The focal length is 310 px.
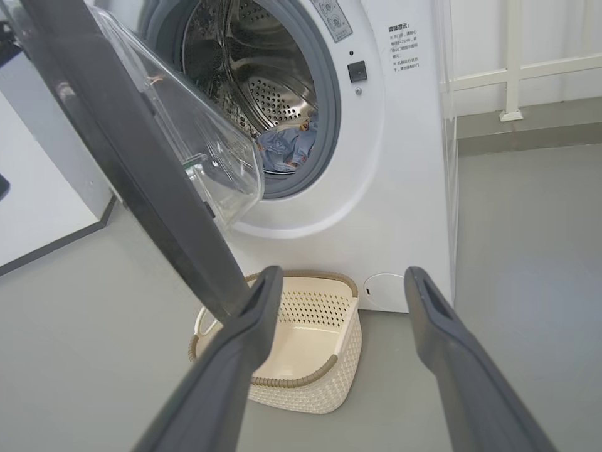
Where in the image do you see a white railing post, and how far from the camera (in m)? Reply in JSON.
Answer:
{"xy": [510, 62], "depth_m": 0.874}

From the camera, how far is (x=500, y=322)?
490mm

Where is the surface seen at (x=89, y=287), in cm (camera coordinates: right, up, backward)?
(-70.9, -21.0, -110.0)

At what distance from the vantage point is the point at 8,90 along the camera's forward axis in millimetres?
1148

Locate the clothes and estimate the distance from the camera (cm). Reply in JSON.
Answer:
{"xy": [287, 147], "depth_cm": 57.4}

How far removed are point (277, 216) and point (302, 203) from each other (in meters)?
0.064

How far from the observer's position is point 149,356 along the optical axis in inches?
28.64

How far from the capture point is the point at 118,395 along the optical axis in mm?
659

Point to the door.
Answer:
(138,162)

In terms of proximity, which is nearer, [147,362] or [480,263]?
[480,263]

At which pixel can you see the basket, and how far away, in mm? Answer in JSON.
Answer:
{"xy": [308, 383], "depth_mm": 381}

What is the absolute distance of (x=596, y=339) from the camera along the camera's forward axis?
1.342 feet

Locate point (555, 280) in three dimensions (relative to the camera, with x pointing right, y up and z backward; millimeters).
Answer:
(477, -103, -517)

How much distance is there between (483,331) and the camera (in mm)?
486

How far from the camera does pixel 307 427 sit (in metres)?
0.465

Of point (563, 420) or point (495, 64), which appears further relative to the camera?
point (495, 64)

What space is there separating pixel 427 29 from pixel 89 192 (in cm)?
151.9

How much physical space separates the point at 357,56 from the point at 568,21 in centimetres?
96.6

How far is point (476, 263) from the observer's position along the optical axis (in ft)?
2.003

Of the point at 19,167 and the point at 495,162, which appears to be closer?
the point at 495,162

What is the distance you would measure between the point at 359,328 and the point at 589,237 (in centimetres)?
53.3
